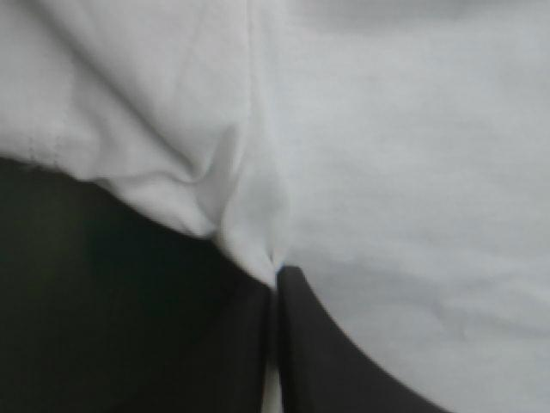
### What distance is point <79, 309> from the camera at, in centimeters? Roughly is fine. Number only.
12

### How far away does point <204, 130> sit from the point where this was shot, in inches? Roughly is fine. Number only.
4

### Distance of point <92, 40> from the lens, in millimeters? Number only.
108

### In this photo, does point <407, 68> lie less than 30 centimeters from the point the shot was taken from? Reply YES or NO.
YES

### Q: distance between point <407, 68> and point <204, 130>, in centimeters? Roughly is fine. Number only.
6

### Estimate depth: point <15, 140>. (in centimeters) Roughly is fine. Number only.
11

